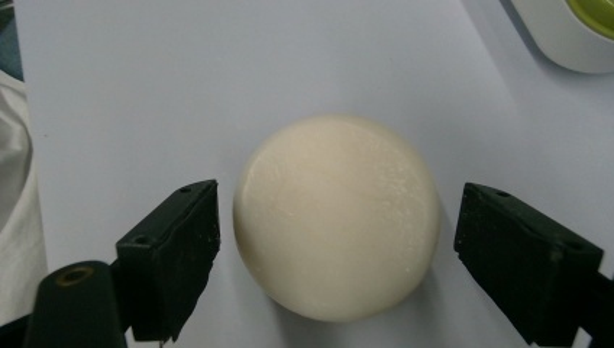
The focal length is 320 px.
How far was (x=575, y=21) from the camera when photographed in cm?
11.2

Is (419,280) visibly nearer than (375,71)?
Yes

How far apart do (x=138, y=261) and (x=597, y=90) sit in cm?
18.0

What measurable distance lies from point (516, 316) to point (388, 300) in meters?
0.033

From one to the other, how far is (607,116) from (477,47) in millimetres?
60

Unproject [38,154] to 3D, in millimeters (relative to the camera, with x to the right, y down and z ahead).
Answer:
(-123, -9, 143)

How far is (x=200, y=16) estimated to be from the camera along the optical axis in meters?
0.155

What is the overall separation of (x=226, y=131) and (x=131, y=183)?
4.7 cm

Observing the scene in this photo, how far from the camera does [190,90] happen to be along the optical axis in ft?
0.478

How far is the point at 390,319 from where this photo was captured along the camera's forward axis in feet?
0.388

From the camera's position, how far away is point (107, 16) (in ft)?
0.519

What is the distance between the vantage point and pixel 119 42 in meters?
0.154

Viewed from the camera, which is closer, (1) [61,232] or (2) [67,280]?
(2) [67,280]

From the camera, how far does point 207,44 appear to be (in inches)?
5.94

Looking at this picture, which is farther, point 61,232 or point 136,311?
point 61,232

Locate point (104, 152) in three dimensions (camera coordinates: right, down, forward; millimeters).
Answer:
(-91, -9, 141)

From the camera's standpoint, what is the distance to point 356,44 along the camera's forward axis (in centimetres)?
14.6

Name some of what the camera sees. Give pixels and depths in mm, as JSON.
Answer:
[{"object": "soap dish", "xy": [572, 36], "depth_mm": 118}]
